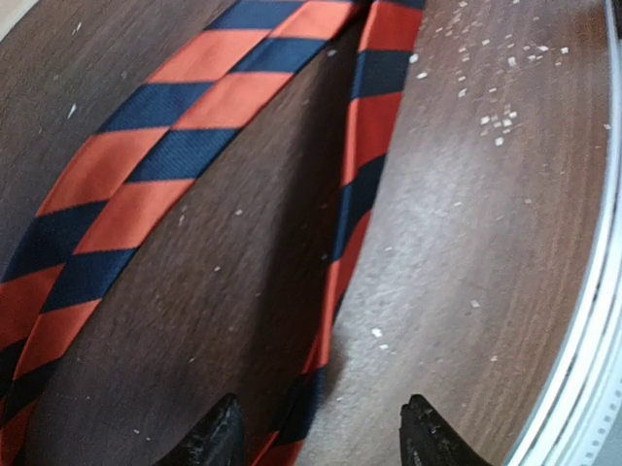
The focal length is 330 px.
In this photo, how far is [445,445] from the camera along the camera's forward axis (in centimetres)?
6.3

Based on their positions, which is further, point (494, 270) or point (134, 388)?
point (494, 270)

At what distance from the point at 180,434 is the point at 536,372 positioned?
18.9 cm

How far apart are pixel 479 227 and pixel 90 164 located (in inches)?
6.67

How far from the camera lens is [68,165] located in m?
0.098

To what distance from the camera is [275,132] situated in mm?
123

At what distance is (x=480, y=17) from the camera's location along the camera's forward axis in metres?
0.151

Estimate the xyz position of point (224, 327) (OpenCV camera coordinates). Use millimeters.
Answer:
(-36, 32, 117)

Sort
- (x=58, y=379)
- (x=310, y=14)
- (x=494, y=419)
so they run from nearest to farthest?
(x=58, y=379), (x=310, y=14), (x=494, y=419)

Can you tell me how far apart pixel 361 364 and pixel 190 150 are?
0.109m

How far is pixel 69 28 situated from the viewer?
0.102 metres

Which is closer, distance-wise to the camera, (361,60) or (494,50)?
(361,60)

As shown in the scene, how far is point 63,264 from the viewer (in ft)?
0.322

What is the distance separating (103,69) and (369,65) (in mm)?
115

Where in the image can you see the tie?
(340,244)

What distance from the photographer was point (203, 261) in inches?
4.58

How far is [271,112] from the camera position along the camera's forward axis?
12.3 cm

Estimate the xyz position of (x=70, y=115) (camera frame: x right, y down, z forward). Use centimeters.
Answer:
(-10.6, -5.4, 10.4)
